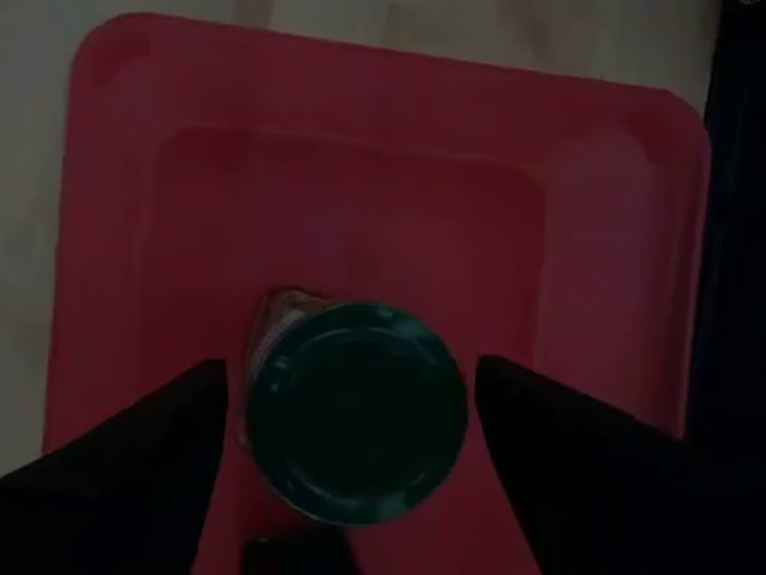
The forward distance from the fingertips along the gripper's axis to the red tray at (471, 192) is 0.125 m.
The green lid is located 0.012 m from the end effector's fingertips.
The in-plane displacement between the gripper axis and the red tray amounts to 0.060 m to the right and 0.020 m up.
